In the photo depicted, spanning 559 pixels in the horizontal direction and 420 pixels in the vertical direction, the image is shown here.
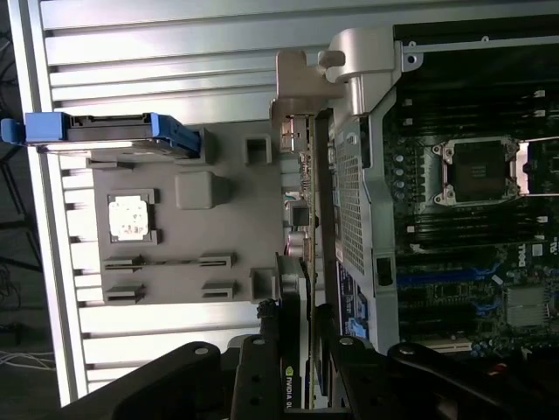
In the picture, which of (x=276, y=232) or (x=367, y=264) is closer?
(x=367, y=264)

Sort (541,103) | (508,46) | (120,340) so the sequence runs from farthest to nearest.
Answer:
(120,340), (541,103), (508,46)

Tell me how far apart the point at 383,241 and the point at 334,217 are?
15.0 centimetres

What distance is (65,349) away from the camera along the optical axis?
1.387 feet

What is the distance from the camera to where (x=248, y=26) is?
0.389 m

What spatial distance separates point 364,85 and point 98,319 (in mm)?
401

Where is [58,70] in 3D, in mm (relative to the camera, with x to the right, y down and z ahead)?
(-259, -169, 399)

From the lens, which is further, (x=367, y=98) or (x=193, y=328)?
(x=193, y=328)

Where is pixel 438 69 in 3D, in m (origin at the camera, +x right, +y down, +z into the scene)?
(0.133, -0.120, 0.283)

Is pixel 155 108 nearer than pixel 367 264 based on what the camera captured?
No

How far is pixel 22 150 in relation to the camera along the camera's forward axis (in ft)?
3.950

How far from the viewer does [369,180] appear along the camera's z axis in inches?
9.90

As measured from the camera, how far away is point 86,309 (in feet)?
1.376

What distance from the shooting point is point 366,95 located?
23.6 centimetres

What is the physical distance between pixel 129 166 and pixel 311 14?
10.56 inches

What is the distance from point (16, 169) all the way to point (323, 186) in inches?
50.87

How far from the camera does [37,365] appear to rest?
1289 mm

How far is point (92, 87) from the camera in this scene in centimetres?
39.9

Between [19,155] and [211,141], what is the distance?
1183mm

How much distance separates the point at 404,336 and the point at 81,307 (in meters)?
0.392

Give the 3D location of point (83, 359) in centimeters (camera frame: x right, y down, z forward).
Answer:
(-24.3, 18.0, 42.4)

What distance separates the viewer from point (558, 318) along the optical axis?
1.309ft

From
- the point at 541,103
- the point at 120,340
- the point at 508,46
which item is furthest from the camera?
the point at 120,340
